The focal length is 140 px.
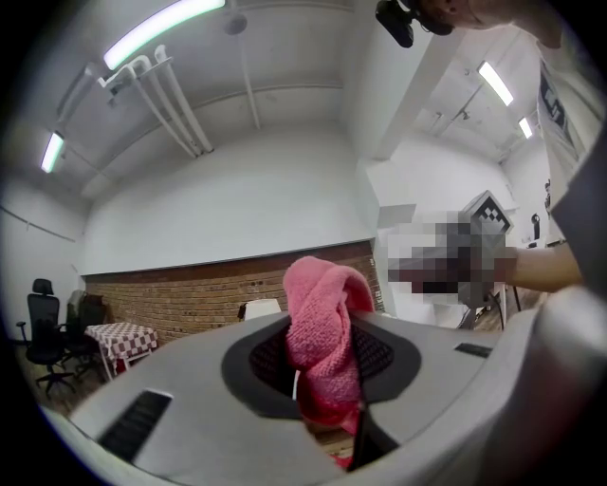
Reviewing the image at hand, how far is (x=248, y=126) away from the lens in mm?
1440

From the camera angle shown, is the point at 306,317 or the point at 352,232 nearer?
the point at 306,317

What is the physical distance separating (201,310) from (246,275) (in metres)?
0.570

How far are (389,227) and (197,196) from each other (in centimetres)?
187.0

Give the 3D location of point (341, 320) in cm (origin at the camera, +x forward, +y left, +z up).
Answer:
(8.8, -2.0, -5.5)

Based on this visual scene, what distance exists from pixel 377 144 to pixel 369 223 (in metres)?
0.706

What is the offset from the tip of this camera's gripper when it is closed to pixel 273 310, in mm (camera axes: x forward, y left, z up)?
(471, 177, -261)

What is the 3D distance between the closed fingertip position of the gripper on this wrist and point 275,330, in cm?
4.5

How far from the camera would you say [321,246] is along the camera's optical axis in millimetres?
1158

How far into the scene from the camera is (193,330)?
0.979 metres

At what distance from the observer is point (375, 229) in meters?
1.170

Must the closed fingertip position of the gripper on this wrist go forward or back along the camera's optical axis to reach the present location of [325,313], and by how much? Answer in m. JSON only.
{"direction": "back", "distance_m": 0.026}

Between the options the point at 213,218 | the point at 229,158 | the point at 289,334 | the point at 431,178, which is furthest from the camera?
the point at 431,178

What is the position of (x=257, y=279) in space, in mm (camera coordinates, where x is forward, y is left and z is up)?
(1167, 471, -345)

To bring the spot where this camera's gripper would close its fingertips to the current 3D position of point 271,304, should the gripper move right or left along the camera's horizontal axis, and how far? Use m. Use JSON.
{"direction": "left", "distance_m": 0.189}

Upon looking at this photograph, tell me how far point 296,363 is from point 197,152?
82.28 inches

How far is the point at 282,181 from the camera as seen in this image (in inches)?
50.33

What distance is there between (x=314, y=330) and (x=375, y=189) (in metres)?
1.207

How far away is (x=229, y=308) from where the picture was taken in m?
1.079

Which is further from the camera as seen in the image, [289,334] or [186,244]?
[186,244]

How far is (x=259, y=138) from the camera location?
1.423m

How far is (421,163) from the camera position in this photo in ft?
5.086

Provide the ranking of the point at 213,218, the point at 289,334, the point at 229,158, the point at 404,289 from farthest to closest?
the point at 229,158
the point at 213,218
the point at 404,289
the point at 289,334

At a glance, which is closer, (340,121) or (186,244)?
(186,244)

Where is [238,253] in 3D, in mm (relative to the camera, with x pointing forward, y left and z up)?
(1084, 597, -115)

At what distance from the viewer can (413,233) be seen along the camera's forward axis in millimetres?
1182

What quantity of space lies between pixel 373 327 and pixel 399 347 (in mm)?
23
